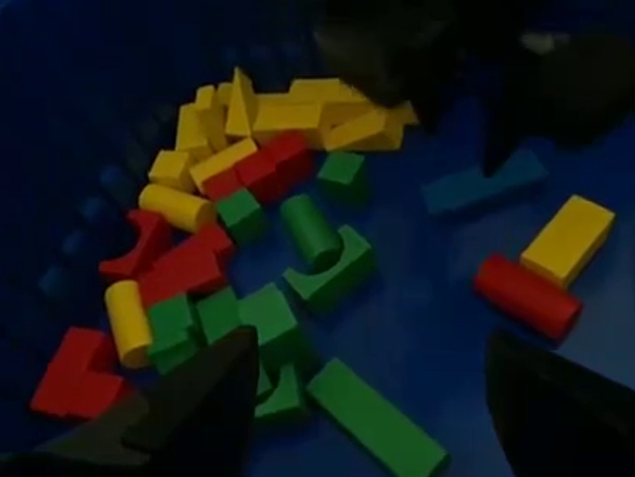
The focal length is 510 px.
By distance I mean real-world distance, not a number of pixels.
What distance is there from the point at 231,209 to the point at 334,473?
8.30 inches

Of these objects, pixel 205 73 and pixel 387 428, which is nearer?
pixel 387 428

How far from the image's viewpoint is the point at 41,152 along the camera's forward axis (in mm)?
378

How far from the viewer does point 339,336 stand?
0.359m

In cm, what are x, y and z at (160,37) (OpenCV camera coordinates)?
(-13.4, -17.2, 44.8)

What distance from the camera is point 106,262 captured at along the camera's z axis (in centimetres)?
40.9

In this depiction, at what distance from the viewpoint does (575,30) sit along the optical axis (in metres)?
0.361

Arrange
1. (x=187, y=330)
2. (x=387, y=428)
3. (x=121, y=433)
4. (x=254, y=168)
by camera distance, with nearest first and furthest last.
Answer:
(x=121, y=433)
(x=387, y=428)
(x=187, y=330)
(x=254, y=168)

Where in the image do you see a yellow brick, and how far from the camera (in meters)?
[566, 241], 0.325 meters

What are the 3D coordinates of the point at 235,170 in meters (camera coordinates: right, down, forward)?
(-0.069, -0.057, 0.435)

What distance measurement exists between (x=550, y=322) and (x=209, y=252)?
0.245m

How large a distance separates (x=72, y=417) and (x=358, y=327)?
0.675ft

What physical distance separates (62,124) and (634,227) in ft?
1.374

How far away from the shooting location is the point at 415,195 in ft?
1.349

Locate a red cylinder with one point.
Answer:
(526, 293)

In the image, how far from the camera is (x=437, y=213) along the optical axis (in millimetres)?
392

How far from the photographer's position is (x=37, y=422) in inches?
14.07

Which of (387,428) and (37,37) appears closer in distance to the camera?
(387,428)

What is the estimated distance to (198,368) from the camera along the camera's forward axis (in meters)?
0.082
